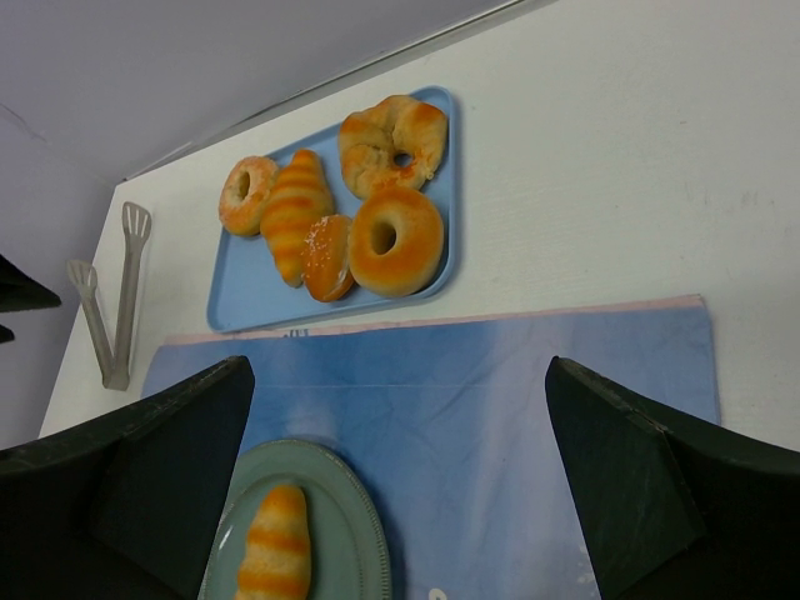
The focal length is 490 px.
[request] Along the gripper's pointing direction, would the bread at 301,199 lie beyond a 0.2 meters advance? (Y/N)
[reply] Y
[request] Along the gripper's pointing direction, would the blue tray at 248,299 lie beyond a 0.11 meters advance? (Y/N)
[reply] Y
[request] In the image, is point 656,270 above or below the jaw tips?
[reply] above
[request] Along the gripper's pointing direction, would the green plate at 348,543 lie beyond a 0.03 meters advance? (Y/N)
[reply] N
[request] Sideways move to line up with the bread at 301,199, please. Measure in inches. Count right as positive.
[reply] -3.7
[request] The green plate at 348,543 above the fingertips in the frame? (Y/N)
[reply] N
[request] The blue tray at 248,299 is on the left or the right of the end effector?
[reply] left
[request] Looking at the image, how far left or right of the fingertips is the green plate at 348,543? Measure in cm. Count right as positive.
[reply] -3.5
